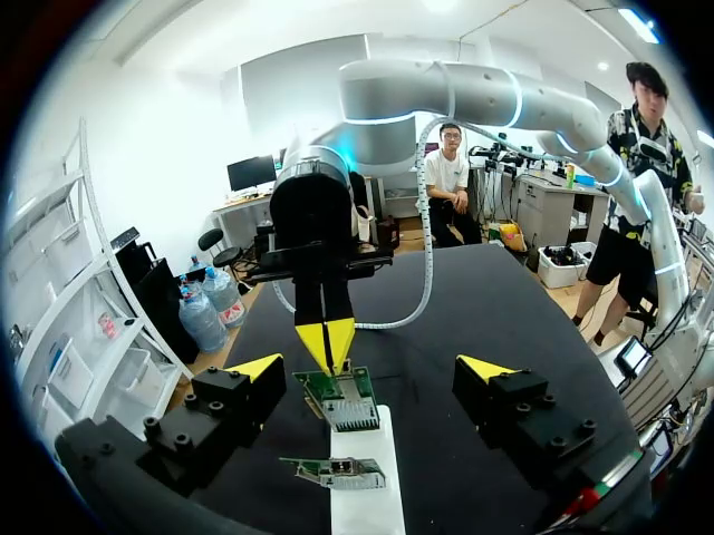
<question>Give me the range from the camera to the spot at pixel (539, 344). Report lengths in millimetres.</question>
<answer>312 mm</answer>
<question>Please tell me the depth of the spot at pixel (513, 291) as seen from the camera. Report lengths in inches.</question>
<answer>17.4 in</answer>
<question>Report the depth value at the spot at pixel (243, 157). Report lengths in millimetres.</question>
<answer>2460 mm</answer>
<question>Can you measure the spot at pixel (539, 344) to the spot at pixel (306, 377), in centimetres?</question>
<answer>37.3 cm</answer>
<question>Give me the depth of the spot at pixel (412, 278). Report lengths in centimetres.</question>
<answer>53.6 cm</answer>
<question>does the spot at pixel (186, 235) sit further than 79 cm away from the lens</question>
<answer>yes</answer>
